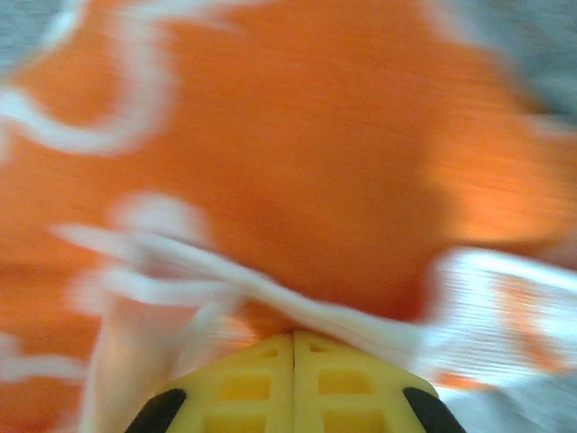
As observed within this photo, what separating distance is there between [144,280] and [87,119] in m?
0.06

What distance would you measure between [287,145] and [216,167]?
2.4 centimetres

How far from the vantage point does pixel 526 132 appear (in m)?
0.10

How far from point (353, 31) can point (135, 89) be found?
72mm

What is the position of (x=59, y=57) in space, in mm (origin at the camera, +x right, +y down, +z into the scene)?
(-79, -54, 119)

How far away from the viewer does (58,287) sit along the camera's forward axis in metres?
0.12

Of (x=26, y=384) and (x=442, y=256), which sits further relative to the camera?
(x=26, y=384)

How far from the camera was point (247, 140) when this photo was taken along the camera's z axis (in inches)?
4.41

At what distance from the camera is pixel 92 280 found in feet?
0.40

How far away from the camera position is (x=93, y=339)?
125 millimetres

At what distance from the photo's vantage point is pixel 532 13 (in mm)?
101

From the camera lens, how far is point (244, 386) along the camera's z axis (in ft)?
0.24

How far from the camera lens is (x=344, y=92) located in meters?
0.11

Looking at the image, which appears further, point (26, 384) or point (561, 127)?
point (26, 384)

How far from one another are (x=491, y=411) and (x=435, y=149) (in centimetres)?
8.9

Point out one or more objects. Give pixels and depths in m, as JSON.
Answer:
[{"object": "blurred orange cloth", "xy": [297, 152], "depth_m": 0.110}]

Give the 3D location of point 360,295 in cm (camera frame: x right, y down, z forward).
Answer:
(2.2, 2.5, 11.0)

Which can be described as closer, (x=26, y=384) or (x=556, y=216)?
(x=556, y=216)
